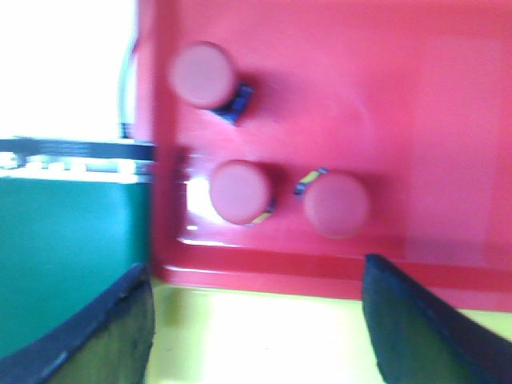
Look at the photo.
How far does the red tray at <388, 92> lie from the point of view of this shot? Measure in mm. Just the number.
295

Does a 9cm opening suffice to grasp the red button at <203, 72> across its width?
Yes

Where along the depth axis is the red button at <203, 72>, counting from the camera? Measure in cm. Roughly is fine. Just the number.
22

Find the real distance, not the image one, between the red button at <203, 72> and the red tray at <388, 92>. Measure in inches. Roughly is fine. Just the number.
6

